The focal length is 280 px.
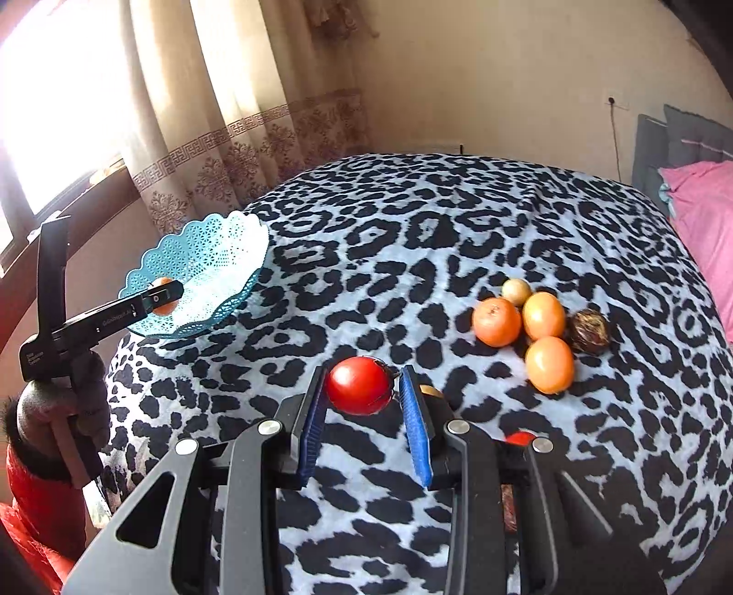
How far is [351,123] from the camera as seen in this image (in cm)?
145.2

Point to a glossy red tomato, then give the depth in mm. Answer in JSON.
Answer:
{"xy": [359, 384], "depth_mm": 110}

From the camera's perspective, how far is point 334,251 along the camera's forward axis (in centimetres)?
33.8

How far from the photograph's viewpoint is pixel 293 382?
8.76 inches

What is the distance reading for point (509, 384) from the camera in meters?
0.184

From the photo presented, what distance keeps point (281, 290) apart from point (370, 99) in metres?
1.617

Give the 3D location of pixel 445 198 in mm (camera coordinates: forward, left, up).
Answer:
(373, -115, 148)

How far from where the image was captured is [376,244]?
32.9cm

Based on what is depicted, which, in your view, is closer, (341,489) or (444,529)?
(444,529)

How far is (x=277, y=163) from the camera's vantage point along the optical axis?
3.237 ft

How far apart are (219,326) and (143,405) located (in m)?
0.129

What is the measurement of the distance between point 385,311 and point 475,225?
0.532ft

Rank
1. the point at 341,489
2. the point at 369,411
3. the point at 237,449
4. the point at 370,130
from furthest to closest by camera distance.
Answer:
the point at 370,130, the point at 341,489, the point at 369,411, the point at 237,449

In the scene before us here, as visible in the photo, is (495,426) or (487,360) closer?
(495,426)

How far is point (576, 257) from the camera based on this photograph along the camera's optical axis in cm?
24.8

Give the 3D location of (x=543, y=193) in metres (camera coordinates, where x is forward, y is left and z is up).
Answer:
(0.354, -0.281, 0.171)

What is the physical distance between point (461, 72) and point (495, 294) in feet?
5.069

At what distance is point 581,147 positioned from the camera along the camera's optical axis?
3.390ft
